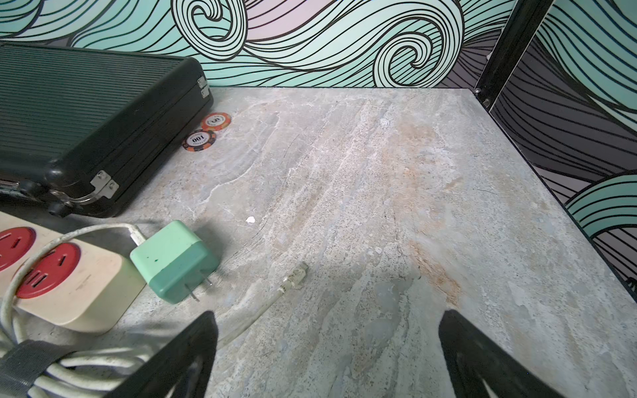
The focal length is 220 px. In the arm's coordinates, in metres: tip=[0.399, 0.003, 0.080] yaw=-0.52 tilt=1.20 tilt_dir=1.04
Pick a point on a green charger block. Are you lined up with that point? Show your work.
Green charger block: pixel (173, 260)
Where the gripper would land if lowered vertically: (320, 358)
Offset right in the picture ~ -0.111 m
Offset up in the picture ~ 0.052 m
Picture right, in the arm's axes = (cos(yaw), sin(yaw)) = (cos(-0.52), sin(-0.52)) = (0.868, -0.497)
Picture up, in the arm's axes = (-sin(yaw), cos(yaw)) = (0.497, 0.868)
Move = offset right * picture right + offset up * picture up = -0.111 * (0.868, -0.497) + 0.052 * (0.497, 0.868) = (-0.071, 0.100) m
Target = tip + move = (0.399, 0.003) + (-0.071, 0.100) = (0.328, 0.103) m
Length of the move = sqrt((-0.071)**2 + 0.100**2) = 0.123 m
Lined up (within 0.02 m)? 0.123 >= 0.02, so no
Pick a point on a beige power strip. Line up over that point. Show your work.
Beige power strip: pixel (85, 304)
Where the gripper would land if lowered vertically: (320, 358)
Offset right in the picture ~ -0.156 m
Offset up in the picture ~ 0.021 m
Picture right, in the arm's axes = (cos(yaw), sin(yaw)) = (cos(-0.52), sin(-0.52)) = (0.868, -0.497)
Picture up, in the arm's axes = (-sin(yaw), cos(yaw)) = (0.497, 0.868)
Move = offset right * picture right + offset up * picture up = -0.156 * (0.868, -0.497) + 0.021 * (0.497, 0.868) = (-0.125, 0.096) m
Target = tip + move = (0.399, 0.003) + (-0.125, 0.096) = (0.274, 0.099) m
Length of the move = sqrt((-0.125)**2 + 0.096**2) = 0.158 m
Lined up before the move (within 0.02 m)? 0.158 >= 0.02, so no
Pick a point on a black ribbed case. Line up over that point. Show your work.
Black ribbed case: pixel (98, 112)
Where the gripper would land if lowered vertically: (320, 358)
Offset right in the picture ~ -0.216 m
Offset up in the picture ~ 0.169 m
Picture right, in the arm's axes = (cos(yaw), sin(yaw)) = (cos(-0.52), sin(-0.52)) = (0.868, -0.497)
Picture up, in the arm's axes = (-sin(yaw), cos(yaw)) = (0.497, 0.868)
Move = offset right * picture right + offset up * picture up = -0.216 * (0.868, -0.497) + 0.169 * (0.497, 0.868) = (-0.103, 0.254) m
Target = tip + move = (0.399, 0.003) + (-0.103, 0.254) = (0.296, 0.257) m
Length of the move = sqrt((-0.103)**2 + 0.254**2) = 0.274 m
Lined up before the move (within 0.02 m)? 0.274 >= 0.02, so no
